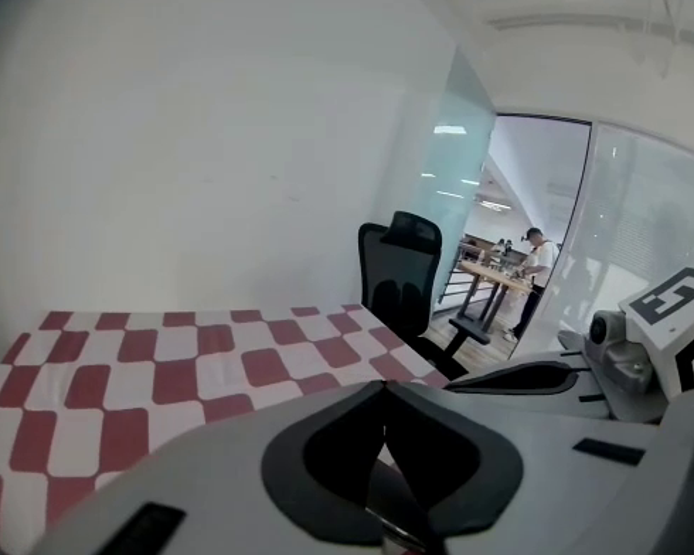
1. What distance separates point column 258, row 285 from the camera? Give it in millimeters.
1042 millimeters
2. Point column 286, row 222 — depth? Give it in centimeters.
100.5 centimeters
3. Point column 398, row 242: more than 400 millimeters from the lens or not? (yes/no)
Yes
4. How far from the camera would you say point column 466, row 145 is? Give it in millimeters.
1374 millimeters
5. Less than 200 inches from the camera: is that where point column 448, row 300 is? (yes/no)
Yes
